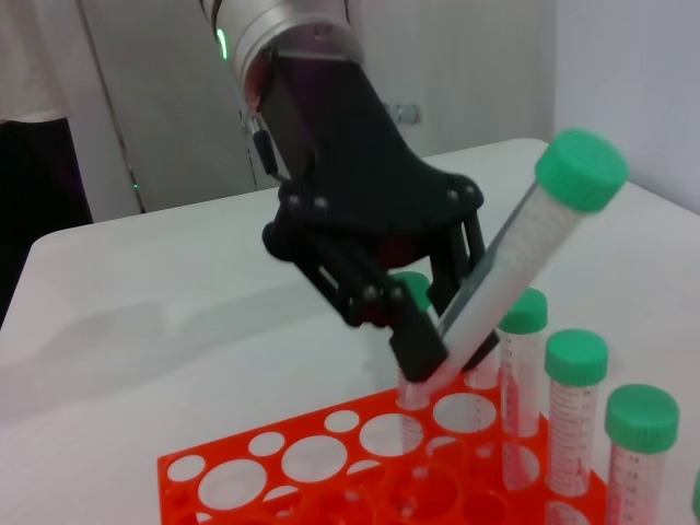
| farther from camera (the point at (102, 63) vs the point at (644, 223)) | point at (102, 63) |
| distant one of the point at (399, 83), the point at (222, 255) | point at (399, 83) |
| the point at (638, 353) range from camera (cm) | 44.8 |
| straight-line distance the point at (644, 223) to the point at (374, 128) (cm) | 42.6 |
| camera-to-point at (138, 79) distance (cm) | 178.9 |
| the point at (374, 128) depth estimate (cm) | 27.7 |
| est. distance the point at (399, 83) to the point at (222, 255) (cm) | 105.1 |
